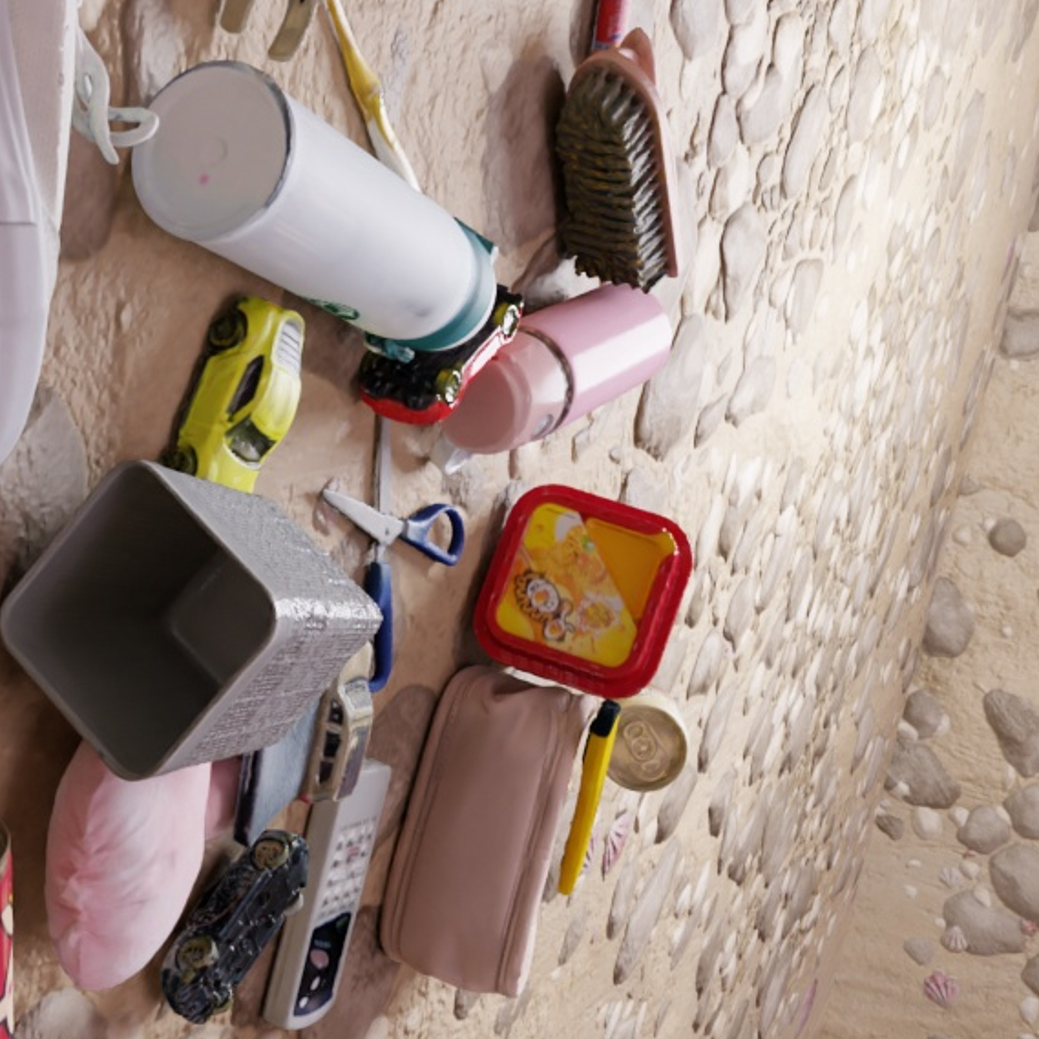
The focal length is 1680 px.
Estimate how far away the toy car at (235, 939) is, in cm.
81.4
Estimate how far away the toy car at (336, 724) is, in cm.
84.7
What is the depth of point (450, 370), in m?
0.82
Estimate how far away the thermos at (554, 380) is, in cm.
94.4
